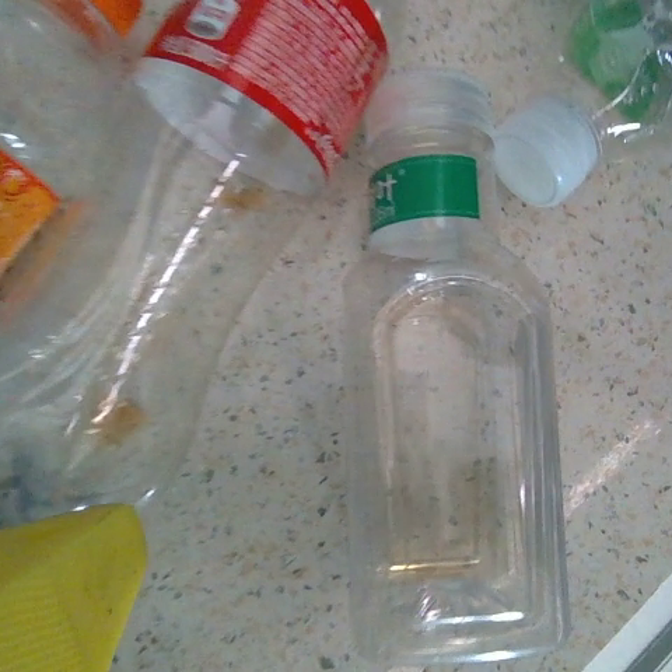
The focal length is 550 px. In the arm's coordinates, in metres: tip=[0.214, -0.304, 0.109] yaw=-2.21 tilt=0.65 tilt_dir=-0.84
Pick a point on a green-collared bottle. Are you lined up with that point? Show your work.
Green-collared bottle: at (459, 448)
Where the gripper would land if lowered straight down: (373, 486)
Offset right in the picture: about 0.026 m
Offset up in the picture: about 0.012 m
Picture right, in the arm's axes = (cos(yaw), sin(yaw)) = (cos(-2.21), sin(-2.21)) = (-0.597, -0.803)
Picture up, in the arm's axes = (-sin(yaw), cos(yaw)) = (0.803, -0.597)
Move = offset right * picture right + offset up * picture up = 0.026 * (-0.597, -0.803) + 0.012 * (0.803, -0.597) = (-0.006, -0.028) m
Goal = tip + move = (0.214, -0.304) + (-0.006, -0.028) = (0.208, -0.332) m
Length of the move = sqrt((-0.006)^2 + (-0.028)^2) = 0.029 m
Lined up (within 0.02 m)? 0.029 >= 0.02, so no
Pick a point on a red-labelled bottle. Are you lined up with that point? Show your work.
Red-labelled bottle: at (263, 70)
Where the gripper would land if lowered straight down: (373, 486)
Offset right in the picture: about -0.032 m
Offset up in the picture: about 0.107 m
Picture right, in the arm's axes = (cos(yaw), sin(yaw)) = (cos(-2.21), sin(-2.21)) = (-0.597, -0.803)
Picture up, in the arm's axes = (-sin(yaw), cos(yaw)) = (0.803, -0.597)
Move = offset right * picture right + offset up * picture up = -0.032 * (-0.597, -0.803) + 0.107 * (0.803, -0.597) = (0.105, -0.038) m
Goal = tip + move = (0.214, -0.304) + (0.105, -0.038) = (0.319, -0.342) m
Length of the move = sqrt(0.105^2 + (-0.038)^2) = 0.112 m
Lined up (within 0.02 m)? 0.112 >= 0.02, so no
